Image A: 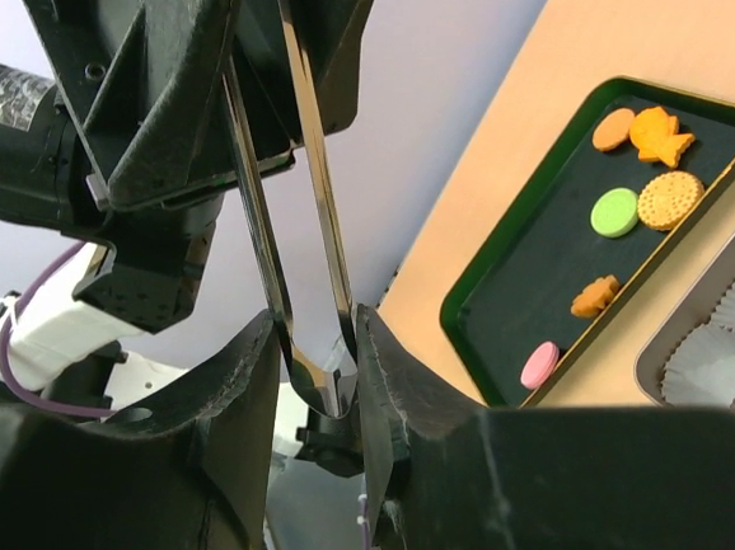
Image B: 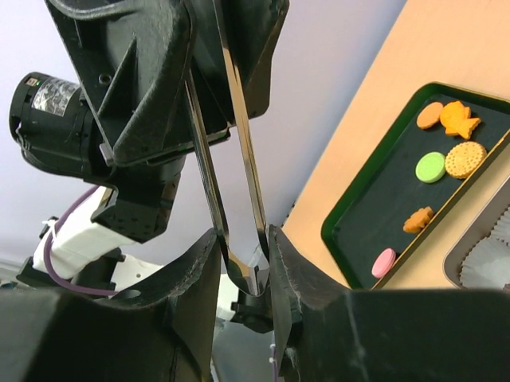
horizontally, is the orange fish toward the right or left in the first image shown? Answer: Right
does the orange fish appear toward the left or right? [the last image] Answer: Right
